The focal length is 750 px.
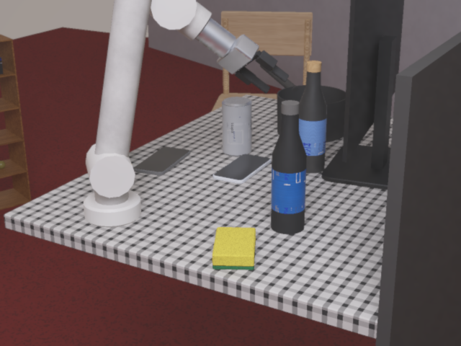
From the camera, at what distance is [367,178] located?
152.8cm

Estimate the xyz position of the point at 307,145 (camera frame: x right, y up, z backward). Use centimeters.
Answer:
(16.1, 5.6, -156.1)

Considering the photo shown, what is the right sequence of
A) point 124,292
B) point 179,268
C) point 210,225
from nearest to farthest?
point 179,268, point 210,225, point 124,292

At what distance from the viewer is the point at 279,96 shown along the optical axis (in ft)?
5.840

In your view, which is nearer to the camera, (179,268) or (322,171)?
(179,268)

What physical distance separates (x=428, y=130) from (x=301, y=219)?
357mm

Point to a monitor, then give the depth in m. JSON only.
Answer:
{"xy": [369, 93], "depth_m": 1.460}

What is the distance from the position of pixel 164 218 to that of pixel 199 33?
34.1 cm

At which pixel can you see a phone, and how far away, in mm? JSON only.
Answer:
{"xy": [241, 169], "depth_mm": 1586}

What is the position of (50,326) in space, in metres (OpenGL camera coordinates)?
(-0.618, -0.529, -2.580)

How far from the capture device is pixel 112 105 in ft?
4.233

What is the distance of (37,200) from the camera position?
146.4 centimetres

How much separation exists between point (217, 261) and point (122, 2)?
45.2cm

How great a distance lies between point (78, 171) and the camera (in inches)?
154.20

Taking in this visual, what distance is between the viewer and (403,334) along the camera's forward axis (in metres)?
1.112

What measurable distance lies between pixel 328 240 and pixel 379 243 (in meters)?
0.087

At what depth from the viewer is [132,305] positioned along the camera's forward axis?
2.701 m

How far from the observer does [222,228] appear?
1.282m

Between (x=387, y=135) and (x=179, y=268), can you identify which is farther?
(x=387, y=135)
